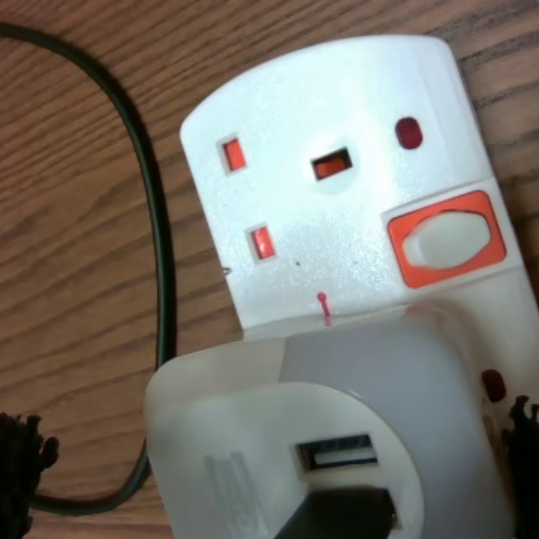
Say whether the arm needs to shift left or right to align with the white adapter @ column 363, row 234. right
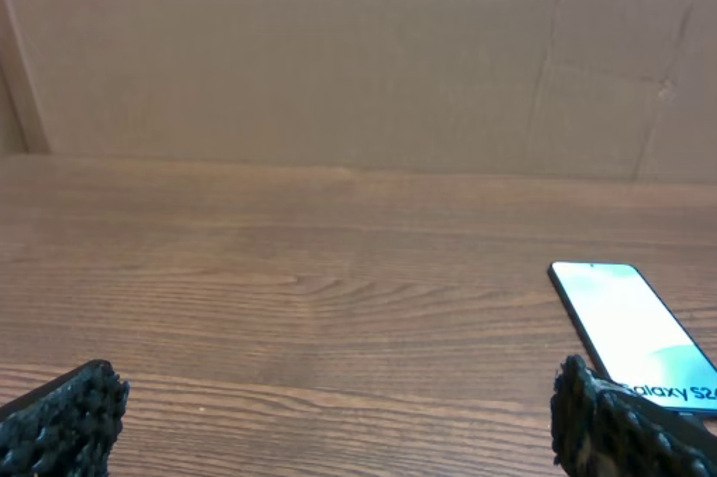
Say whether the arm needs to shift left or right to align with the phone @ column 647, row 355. right
